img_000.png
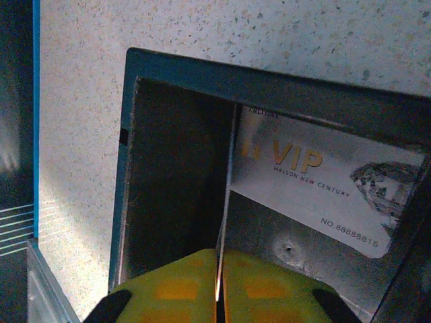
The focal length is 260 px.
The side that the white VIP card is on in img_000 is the right.
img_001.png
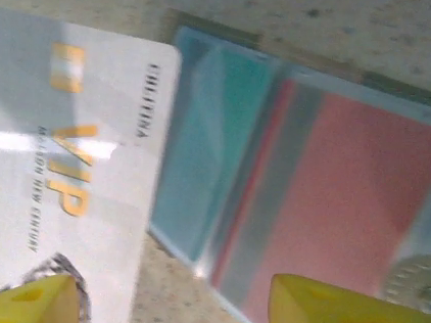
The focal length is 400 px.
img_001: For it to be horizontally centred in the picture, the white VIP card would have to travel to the right.
